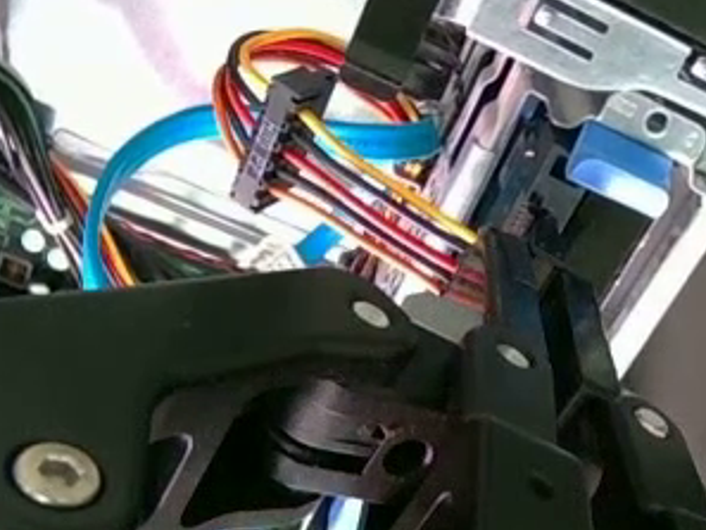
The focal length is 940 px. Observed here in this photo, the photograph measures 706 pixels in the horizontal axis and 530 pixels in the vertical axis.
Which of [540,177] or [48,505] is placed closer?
[48,505]

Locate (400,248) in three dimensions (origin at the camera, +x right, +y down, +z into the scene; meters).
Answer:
(0.008, -0.003, 0.163)

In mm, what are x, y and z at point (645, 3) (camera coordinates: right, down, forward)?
(39, -34, 124)

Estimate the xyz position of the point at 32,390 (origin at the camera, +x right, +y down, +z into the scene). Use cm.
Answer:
(-2.6, 1.0, 7.9)

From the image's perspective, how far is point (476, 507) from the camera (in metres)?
0.08

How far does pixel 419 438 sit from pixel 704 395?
0.17 metres

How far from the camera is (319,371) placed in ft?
0.34

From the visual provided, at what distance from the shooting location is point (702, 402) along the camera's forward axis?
0.26 m

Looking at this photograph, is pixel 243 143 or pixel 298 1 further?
pixel 298 1

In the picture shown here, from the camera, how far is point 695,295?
0.956 feet

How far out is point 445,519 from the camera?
9.0cm

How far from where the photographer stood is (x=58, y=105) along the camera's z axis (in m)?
0.33

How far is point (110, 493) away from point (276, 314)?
35mm

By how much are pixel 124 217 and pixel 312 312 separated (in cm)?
23.8

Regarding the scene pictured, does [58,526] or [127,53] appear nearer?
[58,526]

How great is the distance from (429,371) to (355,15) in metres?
0.21

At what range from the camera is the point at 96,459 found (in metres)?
0.07

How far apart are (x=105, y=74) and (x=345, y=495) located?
235 millimetres

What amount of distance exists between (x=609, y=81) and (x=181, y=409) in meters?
0.08

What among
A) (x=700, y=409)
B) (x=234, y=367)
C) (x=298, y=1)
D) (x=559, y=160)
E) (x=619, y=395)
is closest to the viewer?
(x=234, y=367)

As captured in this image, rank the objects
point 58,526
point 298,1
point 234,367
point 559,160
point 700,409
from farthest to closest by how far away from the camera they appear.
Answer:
point 298,1, point 700,409, point 559,160, point 234,367, point 58,526

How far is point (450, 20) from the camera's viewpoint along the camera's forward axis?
0.13 m

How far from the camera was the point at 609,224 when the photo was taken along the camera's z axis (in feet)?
0.52
